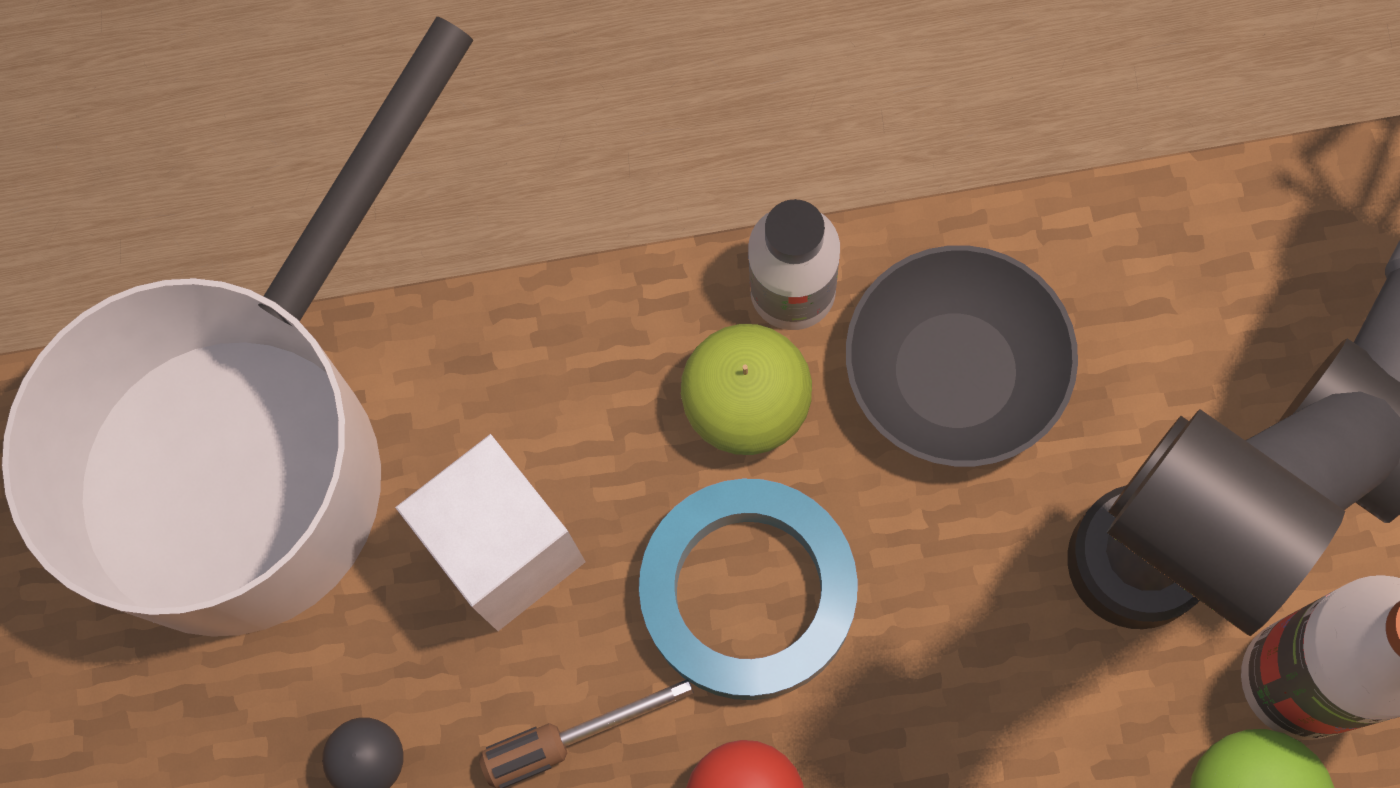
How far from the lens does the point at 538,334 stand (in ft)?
3.227

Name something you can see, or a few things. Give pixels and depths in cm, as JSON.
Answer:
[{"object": "bottle", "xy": [793, 265], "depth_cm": 90.2}, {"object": "bowl", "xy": [961, 355], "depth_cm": 96.6}]

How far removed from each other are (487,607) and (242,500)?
17.0 centimetres

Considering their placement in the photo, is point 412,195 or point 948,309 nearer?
point 948,309

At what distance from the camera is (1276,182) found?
3.247 ft

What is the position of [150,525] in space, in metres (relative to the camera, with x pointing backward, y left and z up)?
(-0.959, 0.295, -0.071)

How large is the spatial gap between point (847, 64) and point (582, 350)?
2.885ft

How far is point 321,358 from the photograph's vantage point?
885 millimetres

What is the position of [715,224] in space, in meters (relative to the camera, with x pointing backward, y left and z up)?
(-1.738, -0.015, 0.165)

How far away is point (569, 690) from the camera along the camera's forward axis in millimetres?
931

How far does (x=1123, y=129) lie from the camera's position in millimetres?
1747

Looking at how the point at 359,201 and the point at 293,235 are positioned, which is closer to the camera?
the point at 359,201

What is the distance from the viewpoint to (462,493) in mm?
873

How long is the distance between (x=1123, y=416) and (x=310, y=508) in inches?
17.29

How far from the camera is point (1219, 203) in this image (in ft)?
3.241

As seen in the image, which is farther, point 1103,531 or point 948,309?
point 948,309

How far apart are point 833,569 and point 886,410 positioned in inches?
3.62

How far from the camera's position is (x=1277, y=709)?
0.876m
